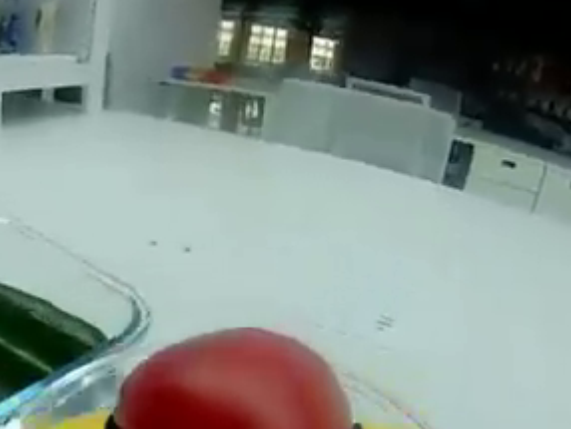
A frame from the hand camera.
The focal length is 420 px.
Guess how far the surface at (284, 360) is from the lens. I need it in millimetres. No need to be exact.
92
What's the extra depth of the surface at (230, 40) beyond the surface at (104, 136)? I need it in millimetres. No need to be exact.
2873
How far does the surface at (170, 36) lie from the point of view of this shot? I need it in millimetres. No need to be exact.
2846
